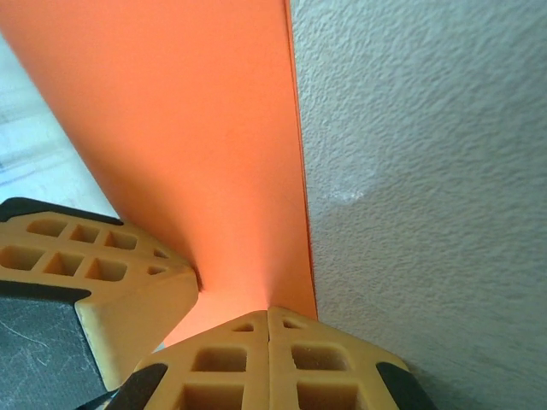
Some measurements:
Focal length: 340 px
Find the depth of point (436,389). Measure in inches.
Approximately 2.4 inches

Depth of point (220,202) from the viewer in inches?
Approximately 3.3 inches

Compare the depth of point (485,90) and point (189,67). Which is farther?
Point (189,67)

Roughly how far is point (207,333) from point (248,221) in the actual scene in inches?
Approximately 1.1 inches

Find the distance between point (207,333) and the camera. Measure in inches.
Approximately 3.0 inches

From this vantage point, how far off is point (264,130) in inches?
Approximately 2.4 inches

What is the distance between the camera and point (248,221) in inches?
Approximately 3.1 inches

